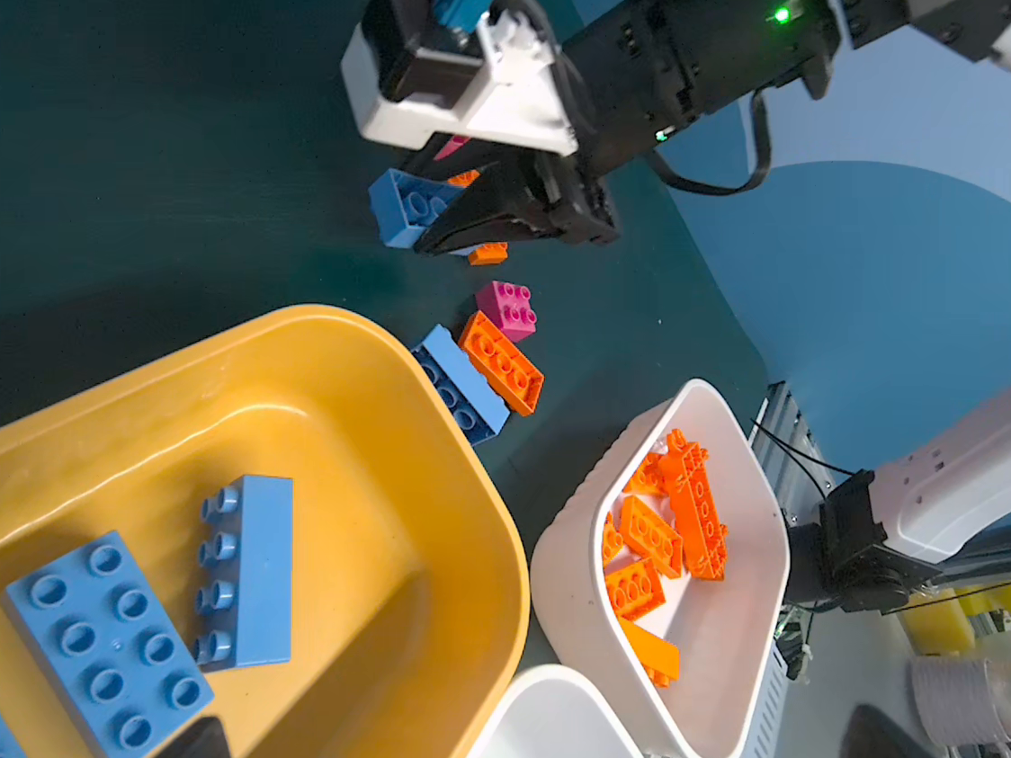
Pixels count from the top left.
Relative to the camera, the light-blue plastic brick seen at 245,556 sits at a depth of 0.22 m.
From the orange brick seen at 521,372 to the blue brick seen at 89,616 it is 0.25 m.
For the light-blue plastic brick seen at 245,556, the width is 0.03 m.
